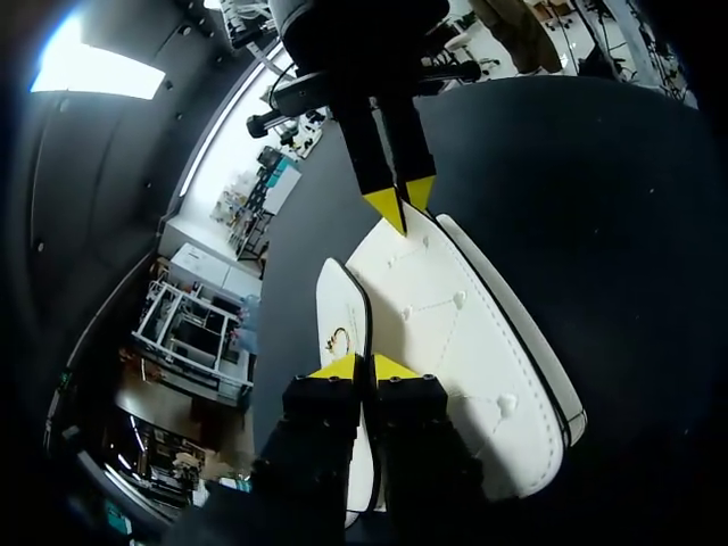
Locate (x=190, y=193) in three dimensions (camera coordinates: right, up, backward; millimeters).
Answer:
(-4173, 1858, -4499)

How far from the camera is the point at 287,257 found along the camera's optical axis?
64.6 cm

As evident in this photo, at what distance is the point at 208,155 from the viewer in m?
4.263

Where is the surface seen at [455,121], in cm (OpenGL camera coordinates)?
(12.5, 20.3, -26.4)

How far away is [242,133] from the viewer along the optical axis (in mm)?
4289

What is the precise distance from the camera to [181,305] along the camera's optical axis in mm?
3381

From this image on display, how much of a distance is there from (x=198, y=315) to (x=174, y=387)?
1.575 metres

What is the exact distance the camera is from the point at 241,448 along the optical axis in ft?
7.830

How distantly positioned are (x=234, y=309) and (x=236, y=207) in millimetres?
2467

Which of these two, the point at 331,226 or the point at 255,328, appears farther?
the point at 255,328

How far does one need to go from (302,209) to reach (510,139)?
0.702 meters

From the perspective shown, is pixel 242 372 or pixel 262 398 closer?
pixel 262 398

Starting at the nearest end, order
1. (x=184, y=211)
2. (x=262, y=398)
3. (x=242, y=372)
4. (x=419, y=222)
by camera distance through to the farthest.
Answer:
(x=419, y=222)
(x=262, y=398)
(x=242, y=372)
(x=184, y=211)

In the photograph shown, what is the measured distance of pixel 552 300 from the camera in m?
0.106

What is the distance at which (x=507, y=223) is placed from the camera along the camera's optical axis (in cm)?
15.3

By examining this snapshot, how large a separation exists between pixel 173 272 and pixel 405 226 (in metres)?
5.354

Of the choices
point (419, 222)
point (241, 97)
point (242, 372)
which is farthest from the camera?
point (241, 97)

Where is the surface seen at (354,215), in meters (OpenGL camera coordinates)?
(-0.015, 0.090, -0.385)

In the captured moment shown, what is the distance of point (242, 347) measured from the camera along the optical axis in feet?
9.580

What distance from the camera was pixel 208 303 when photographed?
3.622 meters

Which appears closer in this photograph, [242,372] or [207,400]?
[207,400]

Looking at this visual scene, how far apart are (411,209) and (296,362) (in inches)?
10.74

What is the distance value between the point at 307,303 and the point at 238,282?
4871 mm
